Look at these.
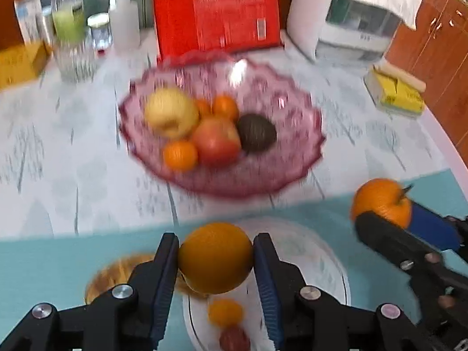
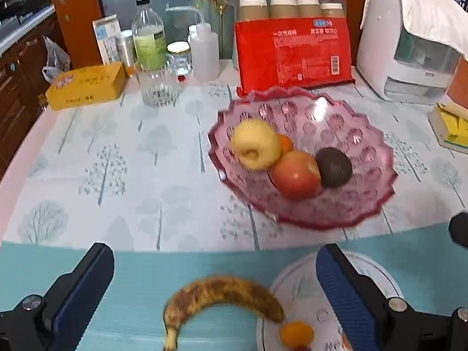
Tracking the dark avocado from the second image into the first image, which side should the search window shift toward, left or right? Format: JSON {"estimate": "left"}
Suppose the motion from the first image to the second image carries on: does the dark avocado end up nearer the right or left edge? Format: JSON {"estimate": "right"}
